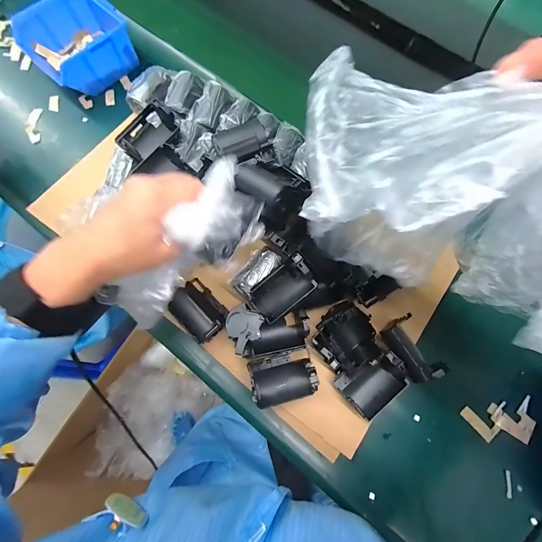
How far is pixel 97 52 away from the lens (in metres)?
0.41

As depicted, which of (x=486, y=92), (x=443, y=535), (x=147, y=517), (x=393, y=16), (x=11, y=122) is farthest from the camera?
(x=393, y=16)

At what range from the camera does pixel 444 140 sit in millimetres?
121

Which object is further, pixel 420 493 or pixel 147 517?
pixel 420 493

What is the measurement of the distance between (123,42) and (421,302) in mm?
572

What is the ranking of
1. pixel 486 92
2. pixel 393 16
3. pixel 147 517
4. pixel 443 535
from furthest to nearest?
pixel 393 16
pixel 443 535
pixel 147 517
pixel 486 92

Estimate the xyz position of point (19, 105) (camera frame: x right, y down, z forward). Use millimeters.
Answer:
(-398, -261, 455)

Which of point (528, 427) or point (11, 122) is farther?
point (11, 122)

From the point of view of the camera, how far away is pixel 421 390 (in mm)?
334

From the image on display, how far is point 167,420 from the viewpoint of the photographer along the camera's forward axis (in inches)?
33.84

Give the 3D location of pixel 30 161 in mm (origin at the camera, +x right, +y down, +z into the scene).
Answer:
(-359, -164, 429)

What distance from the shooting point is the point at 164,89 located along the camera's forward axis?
398 mm

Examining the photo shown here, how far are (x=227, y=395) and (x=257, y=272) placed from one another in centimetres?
15.3

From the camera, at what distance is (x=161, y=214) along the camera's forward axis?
0.21m

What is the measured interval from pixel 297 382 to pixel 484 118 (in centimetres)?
29.1

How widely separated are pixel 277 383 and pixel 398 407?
0.15 m

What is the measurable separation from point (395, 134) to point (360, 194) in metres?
0.03

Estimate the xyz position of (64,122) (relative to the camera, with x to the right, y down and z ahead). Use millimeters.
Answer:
(-321, -231, 447)

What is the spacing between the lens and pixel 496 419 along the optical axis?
322mm

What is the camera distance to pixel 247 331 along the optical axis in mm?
285

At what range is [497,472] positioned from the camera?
1.018 ft

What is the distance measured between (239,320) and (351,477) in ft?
0.71

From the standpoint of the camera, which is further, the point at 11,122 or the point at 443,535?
the point at 11,122
